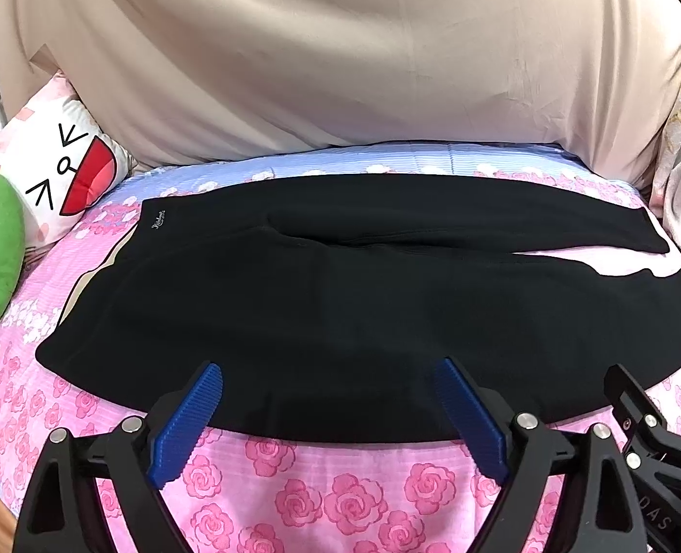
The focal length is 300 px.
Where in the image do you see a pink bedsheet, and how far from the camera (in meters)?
(345, 500), 0.144 meters

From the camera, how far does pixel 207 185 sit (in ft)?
1.554

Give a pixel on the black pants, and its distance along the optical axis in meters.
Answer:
[330, 312], 0.245 meters

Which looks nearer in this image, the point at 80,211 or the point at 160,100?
the point at 160,100

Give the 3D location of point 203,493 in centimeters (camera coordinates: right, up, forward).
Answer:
(-8.9, -14.4, 14.3)

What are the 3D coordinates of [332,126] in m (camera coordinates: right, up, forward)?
(-0.013, 0.254, 0.460)

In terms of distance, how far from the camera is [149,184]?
0.518 meters

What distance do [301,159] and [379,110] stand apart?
16.6cm

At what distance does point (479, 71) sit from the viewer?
32.9 centimetres

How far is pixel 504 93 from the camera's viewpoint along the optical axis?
1.168ft

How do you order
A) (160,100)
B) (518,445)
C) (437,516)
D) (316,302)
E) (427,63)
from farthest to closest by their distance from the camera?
(160,100) → (427,63) → (316,302) → (437,516) → (518,445)

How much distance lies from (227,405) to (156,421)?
133 mm

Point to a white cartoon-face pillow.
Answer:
(66, 171)

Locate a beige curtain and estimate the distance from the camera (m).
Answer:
[330,60], 0.336 m

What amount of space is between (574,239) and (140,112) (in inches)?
29.50

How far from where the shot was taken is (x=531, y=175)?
1.372ft

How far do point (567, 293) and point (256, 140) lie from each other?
0.532 m

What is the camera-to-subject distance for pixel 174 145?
19.56 inches

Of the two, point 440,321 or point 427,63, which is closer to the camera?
point 440,321

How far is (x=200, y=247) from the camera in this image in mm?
303

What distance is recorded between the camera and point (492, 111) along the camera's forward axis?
0.392m
